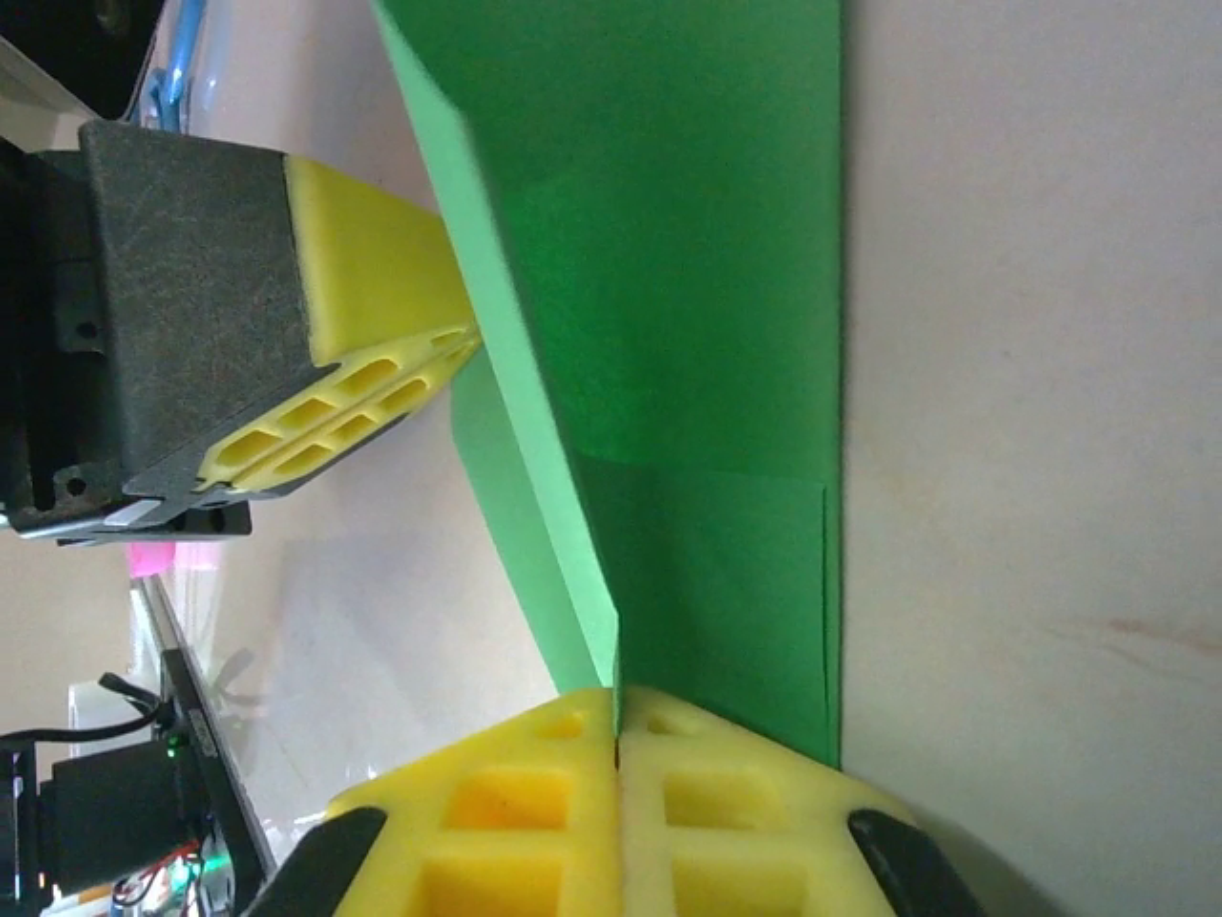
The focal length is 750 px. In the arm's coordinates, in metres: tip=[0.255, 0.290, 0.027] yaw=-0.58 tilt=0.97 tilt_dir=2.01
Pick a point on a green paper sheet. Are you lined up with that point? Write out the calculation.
Green paper sheet: at (634, 153)
Going straight down, the gripper lands at: (682, 707)
Offset right in the picture ~ -0.005 m
Offset up in the picture ~ 0.073 m
Picture right, in the arm's axes = (cos(yaw), sin(yaw)) = (cos(-0.58), sin(-0.58)) = (0.836, -0.548)
Picture up, in the arm's axes = (-sin(yaw), cos(yaw)) = (0.548, 0.836)
Move = offset right * picture right + offset up * picture up = -0.005 * (0.836, -0.548) + 0.073 * (0.548, 0.836) = (0.036, 0.064) m
Goal = tip + move = (0.255, 0.290) + (0.036, 0.064) = (0.291, 0.354) m
Distance to move = sqrt(0.036**2 + 0.064**2) = 0.073 m
Lined up (within 0.02 m)? 0.073 >= 0.02, so no
